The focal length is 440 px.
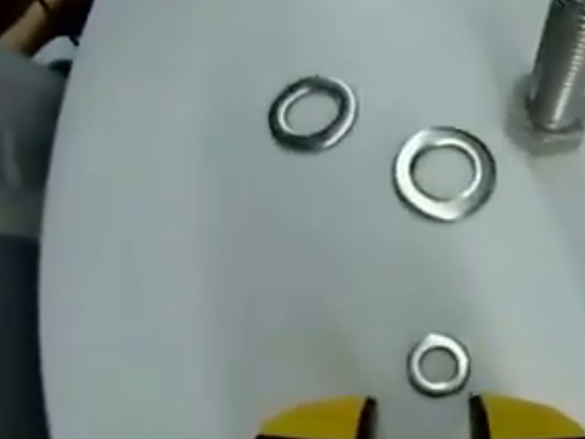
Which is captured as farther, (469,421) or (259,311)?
(259,311)

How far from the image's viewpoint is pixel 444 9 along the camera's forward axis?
17.7cm

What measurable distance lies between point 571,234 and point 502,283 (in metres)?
0.030

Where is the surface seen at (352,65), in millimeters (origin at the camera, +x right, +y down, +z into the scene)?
(24, -65, 177)

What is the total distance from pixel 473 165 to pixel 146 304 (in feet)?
0.431

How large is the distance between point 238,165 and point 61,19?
56.4 cm

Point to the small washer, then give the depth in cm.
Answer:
(436, 363), 12.4 cm

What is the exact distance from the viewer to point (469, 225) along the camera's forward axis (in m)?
0.137

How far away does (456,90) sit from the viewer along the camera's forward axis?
0.158 metres

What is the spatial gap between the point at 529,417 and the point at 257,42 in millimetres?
188

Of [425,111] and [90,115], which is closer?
[425,111]

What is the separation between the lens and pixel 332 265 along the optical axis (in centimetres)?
14.6

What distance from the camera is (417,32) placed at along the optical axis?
17.6 cm

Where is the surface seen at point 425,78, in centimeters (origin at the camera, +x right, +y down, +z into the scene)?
(5.2, -5.7, 16.4)

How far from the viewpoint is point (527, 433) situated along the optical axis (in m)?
0.077

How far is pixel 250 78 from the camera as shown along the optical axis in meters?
0.191

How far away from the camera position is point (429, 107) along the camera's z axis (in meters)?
0.159

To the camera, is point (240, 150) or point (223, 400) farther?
point (240, 150)
